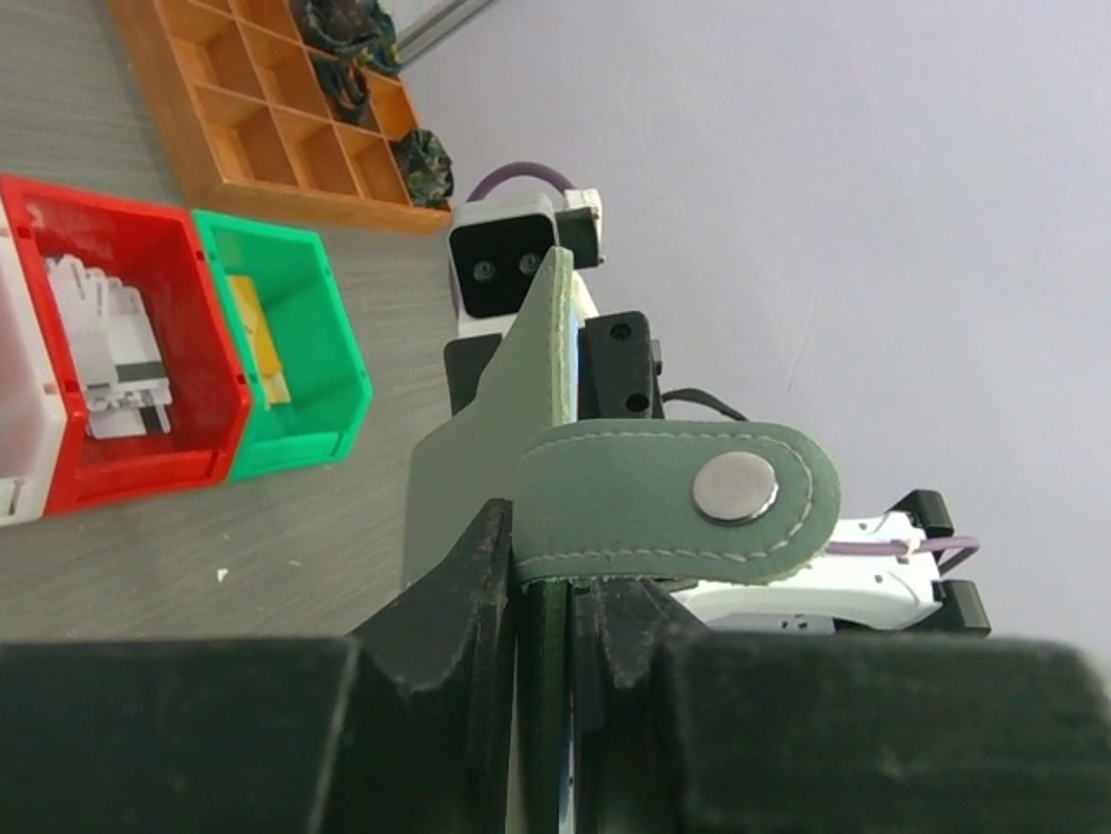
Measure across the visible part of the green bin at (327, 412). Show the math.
Actual size: about 18.2 cm
Opposite edges: (271, 225), (305, 464)
Size in pixels = sqrt((305 - 271)^2 + (464 - 225)^2) = 241 px
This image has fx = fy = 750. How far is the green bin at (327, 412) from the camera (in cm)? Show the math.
Distance from the camera = focal length * actual size / size in pixels = 750 * 18.2 / 241 = 56.6 cm
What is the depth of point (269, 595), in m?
0.543
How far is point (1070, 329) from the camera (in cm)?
75.3
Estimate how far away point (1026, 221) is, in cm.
75.2
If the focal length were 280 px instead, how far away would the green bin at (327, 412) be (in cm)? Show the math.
Distance from the camera = focal length * actual size / size in pixels = 280 * 18.2 / 241 = 21.1 cm
